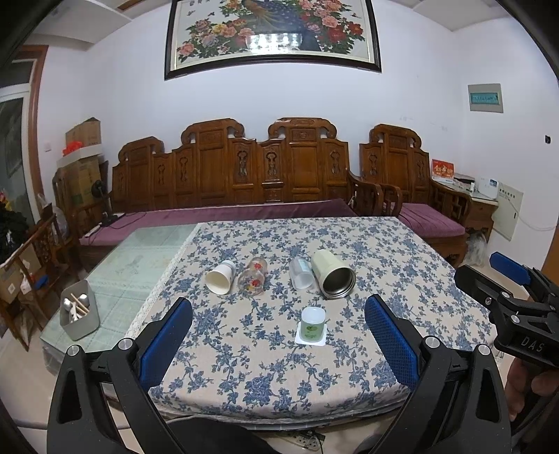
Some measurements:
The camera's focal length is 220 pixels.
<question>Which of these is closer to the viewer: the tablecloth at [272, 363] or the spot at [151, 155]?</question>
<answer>the tablecloth at [272, 363]</answer>
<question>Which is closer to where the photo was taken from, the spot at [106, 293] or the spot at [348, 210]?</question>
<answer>the spot at [106, 293]</answer>
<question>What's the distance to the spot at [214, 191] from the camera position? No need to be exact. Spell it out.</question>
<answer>one thousand five hundred eighty-two millimetres</answer>
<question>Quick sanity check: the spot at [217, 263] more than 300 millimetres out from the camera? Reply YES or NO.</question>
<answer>YES</answer>
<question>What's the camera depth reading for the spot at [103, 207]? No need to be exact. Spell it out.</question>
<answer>one thousand four hundred twenty millimetres</answer>
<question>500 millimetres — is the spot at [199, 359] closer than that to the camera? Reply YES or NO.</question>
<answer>YES</answer>
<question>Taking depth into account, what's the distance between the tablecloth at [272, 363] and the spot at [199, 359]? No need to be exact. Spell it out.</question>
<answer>one hundred forty-six millimetres</answer>
